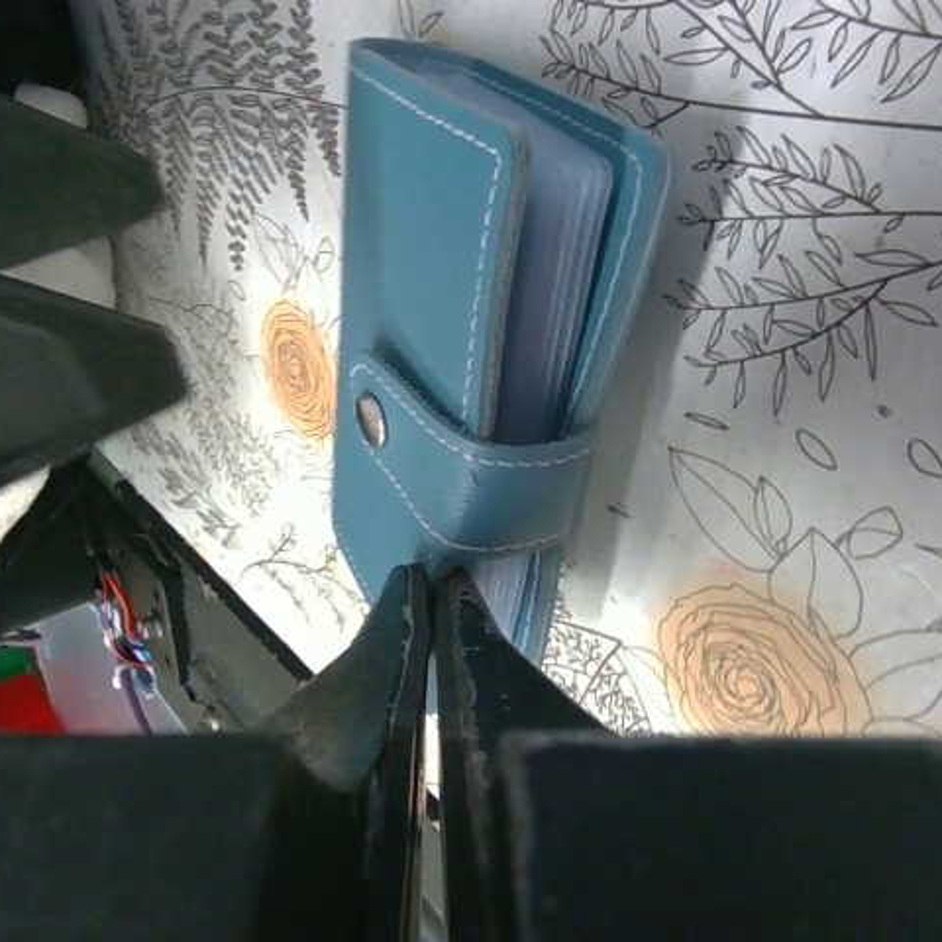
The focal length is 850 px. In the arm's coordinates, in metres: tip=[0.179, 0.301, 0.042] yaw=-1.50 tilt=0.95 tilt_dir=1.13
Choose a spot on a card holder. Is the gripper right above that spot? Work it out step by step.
Card holder: at (452, 499)
Spot straight below the gripper: (577, 519)
Gap right in the picture ≈ 0.012 m, ignoring height (the point only appears left of the landing spot because of the viewpoint)
Gap up in the picture ≈ 0.023 m
Picture right, in the arm's axes = (cos(yaw), sin(yaw)) = (cos(-1.50), sin(-1.50)) = (0.071, -0.997)
Picture up, in the arm's axes = (-sin(yaw), cos(yaw)) = (0.997, 0.071)
Move = gap right × picture right + gap up × picture up = 0.012 × (0.071, -0.997) + 0.023 × (0.997, 0.071) = (0.024, -0.010) m
New position = tip + move = (0.179, 0.301) + (0.024, -0.010) = (0.203, 0.291) m
Length of the move = √(0.024² + (-0.010)²) = 0.026 m
Lined up (within 0.02 m)? 0.026 ≥ 0.02, so no
